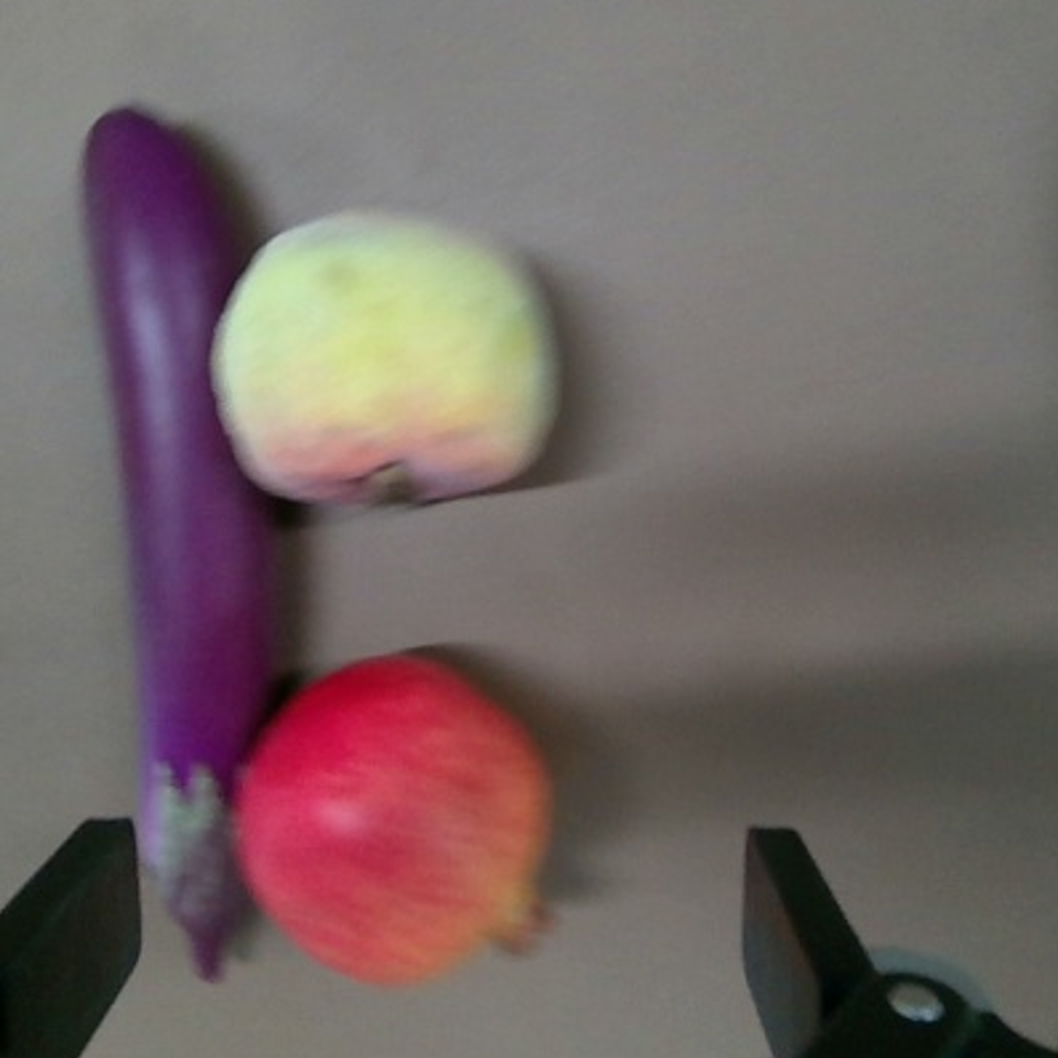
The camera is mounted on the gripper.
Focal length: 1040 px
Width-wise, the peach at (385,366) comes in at 7.7 cm.
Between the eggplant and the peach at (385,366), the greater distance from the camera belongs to the eggplant.
